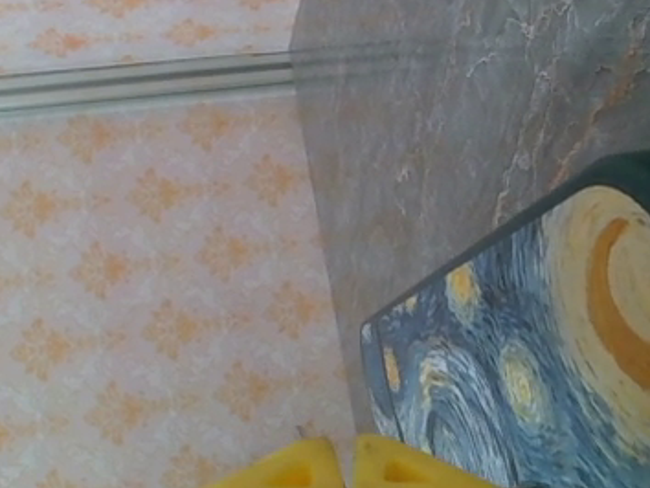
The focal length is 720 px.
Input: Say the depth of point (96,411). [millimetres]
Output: 708mm, roughly.
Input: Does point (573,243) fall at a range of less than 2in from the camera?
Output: No.
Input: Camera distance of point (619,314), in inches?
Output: 3.5in or so.
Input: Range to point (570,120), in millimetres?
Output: 229mm from the camera.
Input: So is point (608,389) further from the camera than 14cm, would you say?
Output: No.
